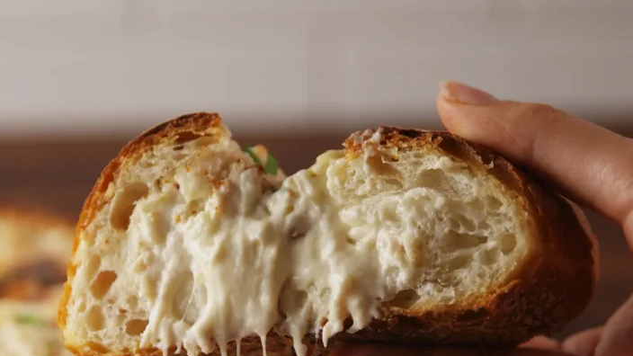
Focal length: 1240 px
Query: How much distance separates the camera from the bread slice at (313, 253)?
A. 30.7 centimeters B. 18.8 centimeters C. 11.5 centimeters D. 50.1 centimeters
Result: A. 30.7 centimeters
